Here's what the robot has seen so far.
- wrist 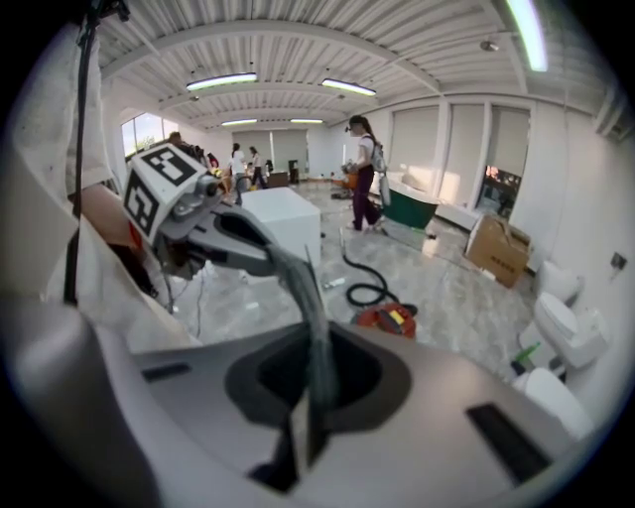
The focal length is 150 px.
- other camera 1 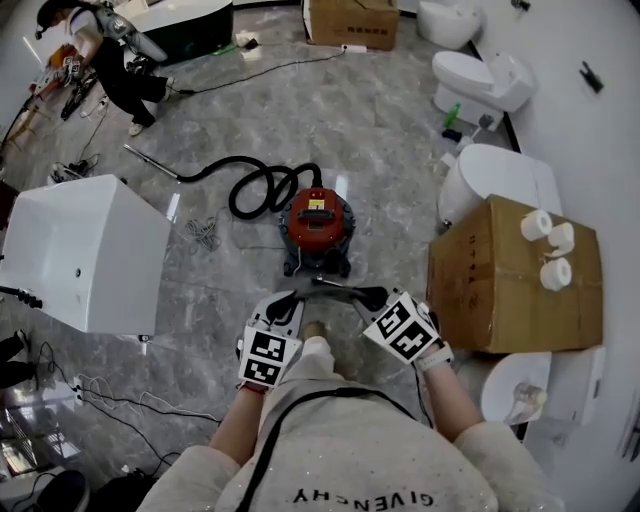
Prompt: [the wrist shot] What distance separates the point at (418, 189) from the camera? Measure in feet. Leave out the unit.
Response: 11.1

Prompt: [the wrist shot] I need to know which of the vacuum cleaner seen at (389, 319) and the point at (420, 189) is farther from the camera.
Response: point at (420, 189)

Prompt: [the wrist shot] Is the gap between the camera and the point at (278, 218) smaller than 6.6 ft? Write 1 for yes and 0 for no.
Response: 1

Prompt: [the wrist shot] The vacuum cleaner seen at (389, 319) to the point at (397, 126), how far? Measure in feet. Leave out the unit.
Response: 16.5

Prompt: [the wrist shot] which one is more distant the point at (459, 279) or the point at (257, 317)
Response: point at (459, 279)

